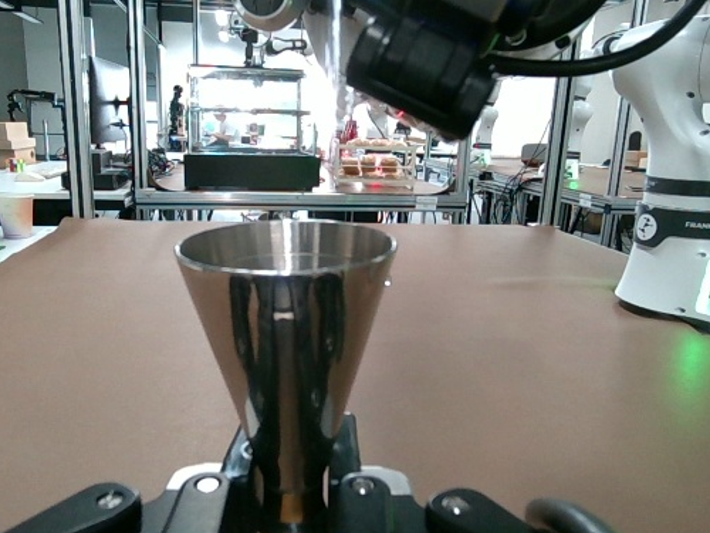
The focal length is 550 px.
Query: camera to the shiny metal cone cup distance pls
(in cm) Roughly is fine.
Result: 10 cm
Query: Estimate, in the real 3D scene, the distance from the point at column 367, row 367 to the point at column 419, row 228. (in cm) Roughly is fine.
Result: 83 cm
